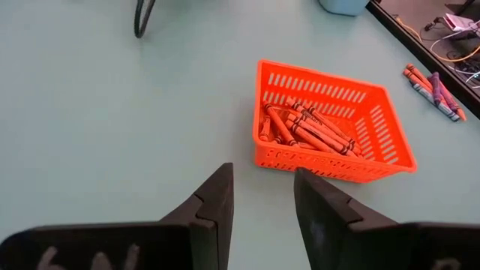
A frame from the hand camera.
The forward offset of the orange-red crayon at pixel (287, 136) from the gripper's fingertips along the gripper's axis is 14.2 cm.
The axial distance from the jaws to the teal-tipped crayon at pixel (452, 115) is 24.6 cm.
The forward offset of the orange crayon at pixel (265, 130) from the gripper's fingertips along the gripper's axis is 12.8 cm.
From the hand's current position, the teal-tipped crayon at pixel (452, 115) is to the right.
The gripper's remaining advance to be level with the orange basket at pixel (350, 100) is 18.9 cm.
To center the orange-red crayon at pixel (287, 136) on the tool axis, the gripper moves 3.6 cm right and 3.4 cm down.
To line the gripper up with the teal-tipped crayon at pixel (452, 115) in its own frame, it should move 29.6 cm right and 4.1 cm down.
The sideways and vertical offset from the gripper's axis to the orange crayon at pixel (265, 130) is 1.2 cm right and 2.2 cm down.
